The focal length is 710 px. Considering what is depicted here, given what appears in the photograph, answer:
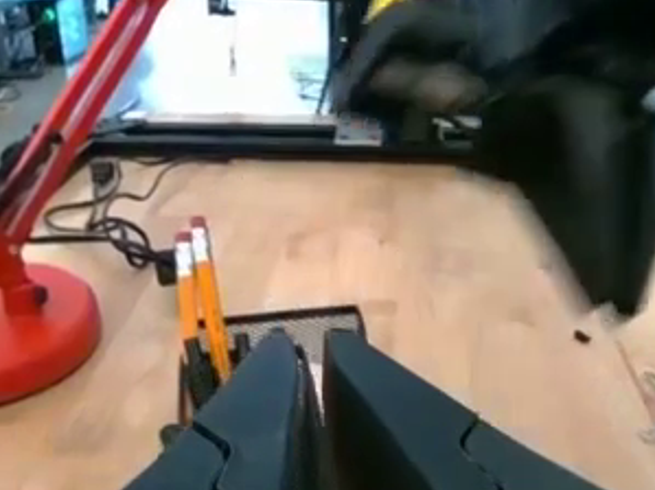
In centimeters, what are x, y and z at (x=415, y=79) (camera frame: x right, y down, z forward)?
(3.1, -6.0, 26.2)

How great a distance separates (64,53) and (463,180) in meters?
4.441

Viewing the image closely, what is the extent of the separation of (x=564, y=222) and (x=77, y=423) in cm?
28.9

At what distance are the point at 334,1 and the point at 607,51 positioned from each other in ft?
3.557

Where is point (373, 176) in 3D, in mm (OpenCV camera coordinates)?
(45, -71, 744)

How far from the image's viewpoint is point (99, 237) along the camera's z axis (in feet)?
1.946

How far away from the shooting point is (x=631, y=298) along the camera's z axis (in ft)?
0.814

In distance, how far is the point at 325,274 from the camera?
0.559 m

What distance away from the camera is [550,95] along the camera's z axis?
25.4 centimetres

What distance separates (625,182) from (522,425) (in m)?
0.201

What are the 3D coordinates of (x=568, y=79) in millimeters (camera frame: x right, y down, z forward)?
(82, -57, 256)

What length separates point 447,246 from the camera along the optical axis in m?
0.603

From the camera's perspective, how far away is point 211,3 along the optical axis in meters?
1.387

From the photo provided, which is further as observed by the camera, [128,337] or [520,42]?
[128,337]

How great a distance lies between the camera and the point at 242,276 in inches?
21.77

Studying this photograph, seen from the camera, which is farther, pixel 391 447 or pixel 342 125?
pixel 342 125

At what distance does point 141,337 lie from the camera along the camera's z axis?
47.6 cm

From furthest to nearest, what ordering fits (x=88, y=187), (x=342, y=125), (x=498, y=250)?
(x=342, y=125) > (x=88, y=187) > (x=498, y=250)

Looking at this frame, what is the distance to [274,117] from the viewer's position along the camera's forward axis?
0.873 m

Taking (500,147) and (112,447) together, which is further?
(112,447)

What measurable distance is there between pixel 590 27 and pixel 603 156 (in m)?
0.044

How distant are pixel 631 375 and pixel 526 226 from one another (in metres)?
0.207

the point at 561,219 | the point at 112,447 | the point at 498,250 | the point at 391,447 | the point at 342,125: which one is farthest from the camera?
the point at 342,125
